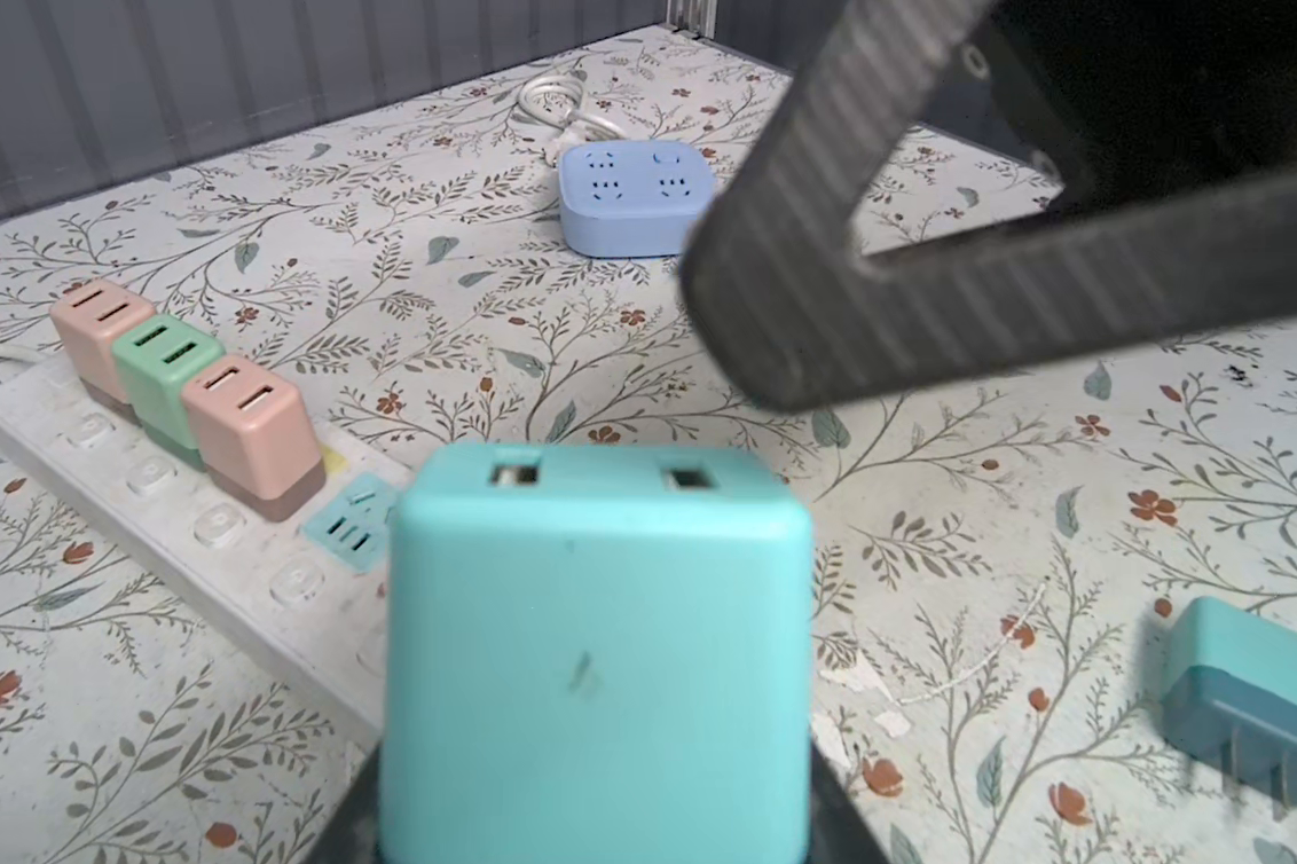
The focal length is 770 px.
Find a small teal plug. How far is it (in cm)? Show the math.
Pixel: (1255, 719)
Edges: (1230, 777), (1291, 630)
Apparent span = sqrt((1291 - 1230)^2 + (777 - 630)^2) = 159 px
Real span ≈ 5.0 cm
Depth = focal length * real span / apparent span = 770 * 5.0 / 159 = 24.2 cm
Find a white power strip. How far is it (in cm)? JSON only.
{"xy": [284, 599], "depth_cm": 25.9}
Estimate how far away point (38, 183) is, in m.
0.547
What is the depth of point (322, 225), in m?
0.500
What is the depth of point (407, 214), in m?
0.510
